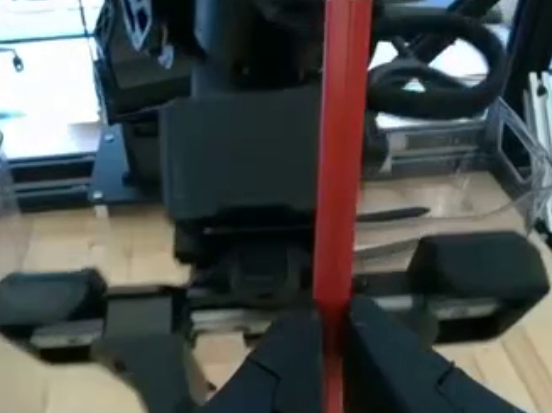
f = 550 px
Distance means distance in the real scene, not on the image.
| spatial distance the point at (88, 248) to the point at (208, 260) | 34.6cm |
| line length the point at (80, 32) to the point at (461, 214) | 313.6cm |
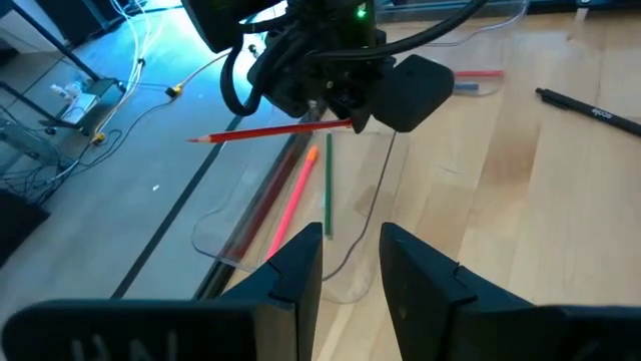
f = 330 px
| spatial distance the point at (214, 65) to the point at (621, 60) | 277.4cm |
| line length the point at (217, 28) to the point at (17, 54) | 512.4cm |
